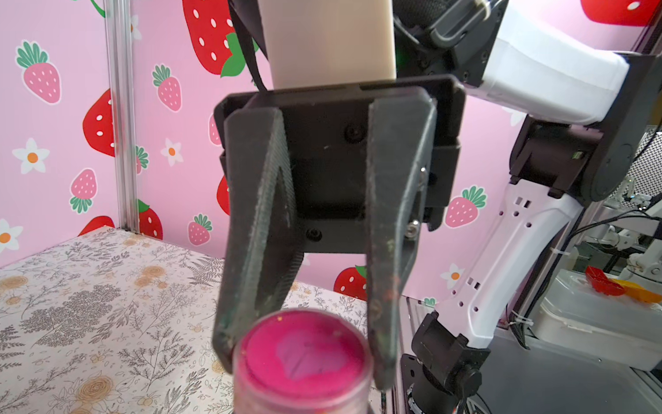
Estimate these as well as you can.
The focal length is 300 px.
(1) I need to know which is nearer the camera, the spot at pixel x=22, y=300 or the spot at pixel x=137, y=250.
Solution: spot at pixel x=22, y=300
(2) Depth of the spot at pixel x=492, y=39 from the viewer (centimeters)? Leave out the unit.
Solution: 22.1
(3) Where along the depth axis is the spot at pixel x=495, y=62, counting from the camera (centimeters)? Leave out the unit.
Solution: 23.3
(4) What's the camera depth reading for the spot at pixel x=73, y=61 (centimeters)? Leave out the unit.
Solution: 61.0
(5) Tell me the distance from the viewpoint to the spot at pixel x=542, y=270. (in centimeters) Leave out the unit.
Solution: 65.5
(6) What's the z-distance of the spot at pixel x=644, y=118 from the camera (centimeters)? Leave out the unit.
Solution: 31.1
